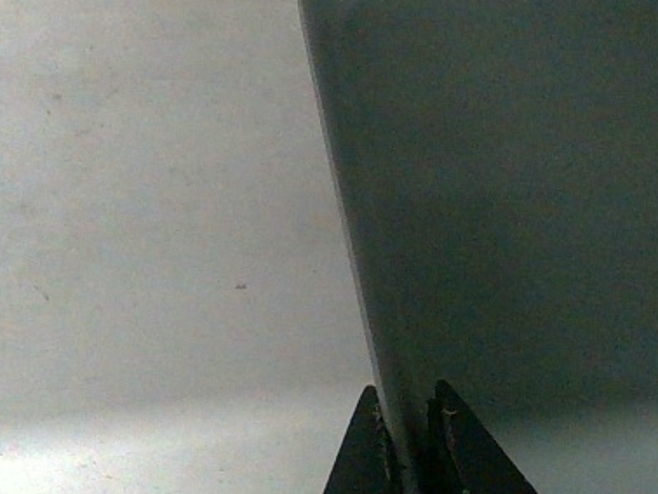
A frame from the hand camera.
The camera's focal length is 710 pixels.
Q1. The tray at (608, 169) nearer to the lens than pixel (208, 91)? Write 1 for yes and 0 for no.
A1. 1

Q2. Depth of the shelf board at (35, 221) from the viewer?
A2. 22.1 cm.

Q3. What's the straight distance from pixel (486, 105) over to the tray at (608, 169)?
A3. 2.8 cm.

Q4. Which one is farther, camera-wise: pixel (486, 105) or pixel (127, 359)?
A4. Pixel (127, 359).

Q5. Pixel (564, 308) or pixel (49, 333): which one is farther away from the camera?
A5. Pixel (49, 333).

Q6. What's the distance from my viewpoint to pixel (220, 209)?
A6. 22.4 cm.

